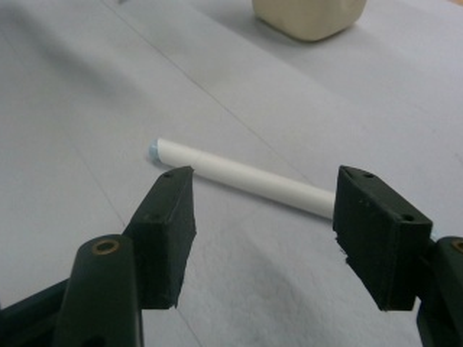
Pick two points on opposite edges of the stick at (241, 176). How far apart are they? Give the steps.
Actual size ≈ 1.3 cm
Opposite edges: (238, 188), (246, 165)
Apparent size = √((246 - 238)² + (188 - 165)²) = 24 px
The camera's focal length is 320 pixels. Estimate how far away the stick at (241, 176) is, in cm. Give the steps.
Distance from the camera = focal length × actual size / apparent size = 320 × 1.3 / 24 = 17.3 cm
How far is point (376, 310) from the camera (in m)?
0.13
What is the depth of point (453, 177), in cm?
18.0
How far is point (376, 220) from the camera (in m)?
0.08
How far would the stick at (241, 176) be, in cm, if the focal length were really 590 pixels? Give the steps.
Distance from the camera = focal length × actual size / apparent size = 590 × 1.3 / 24 = 32.0 cm
